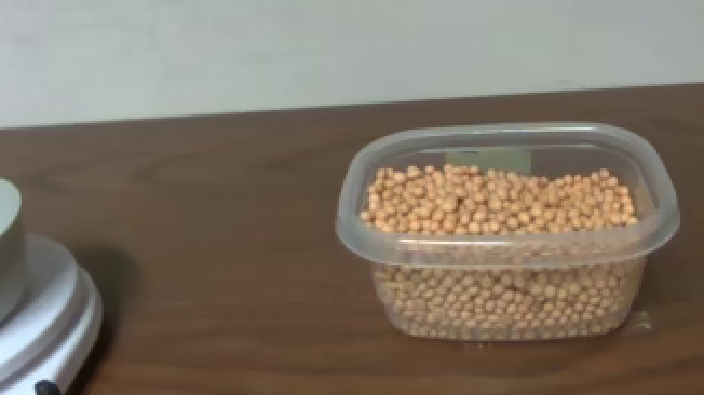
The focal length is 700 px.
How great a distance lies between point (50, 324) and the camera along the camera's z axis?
353mm

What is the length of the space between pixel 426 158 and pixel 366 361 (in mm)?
115

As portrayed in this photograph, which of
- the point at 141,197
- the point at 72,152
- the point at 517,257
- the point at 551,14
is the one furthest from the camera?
the point at 72,152

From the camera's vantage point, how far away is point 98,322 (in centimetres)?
38.3

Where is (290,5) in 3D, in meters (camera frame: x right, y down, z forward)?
(-0.050, -0.160, 0.593)

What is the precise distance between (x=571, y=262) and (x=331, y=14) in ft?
1.201

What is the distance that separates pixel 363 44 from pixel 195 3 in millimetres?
145

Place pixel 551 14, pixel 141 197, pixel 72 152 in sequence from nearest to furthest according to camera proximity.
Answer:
pixel 141 197 < pixel 551 14 < pixel 72 152

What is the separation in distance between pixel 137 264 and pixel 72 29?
0.279 metres

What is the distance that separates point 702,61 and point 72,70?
0.551 m

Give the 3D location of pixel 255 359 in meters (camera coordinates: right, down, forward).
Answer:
(-0.048, 0.082, 0.361)

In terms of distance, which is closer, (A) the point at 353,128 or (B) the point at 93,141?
(A) the point at 353,128

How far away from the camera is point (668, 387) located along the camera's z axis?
30.4 centimetres

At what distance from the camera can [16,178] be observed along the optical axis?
0.587 metres

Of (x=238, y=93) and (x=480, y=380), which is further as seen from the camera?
(x=238, y=93)

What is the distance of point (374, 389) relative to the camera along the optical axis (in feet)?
1.085

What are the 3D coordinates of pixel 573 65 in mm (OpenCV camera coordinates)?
(190, -112, 585)

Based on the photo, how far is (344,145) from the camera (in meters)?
0.561

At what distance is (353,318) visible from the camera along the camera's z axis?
0.378 metres

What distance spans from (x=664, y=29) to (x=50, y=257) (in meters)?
0.485

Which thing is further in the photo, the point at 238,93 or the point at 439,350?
the point at 238,93

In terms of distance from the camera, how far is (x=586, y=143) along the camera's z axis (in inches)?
14.78

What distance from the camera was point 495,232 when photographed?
334 mm
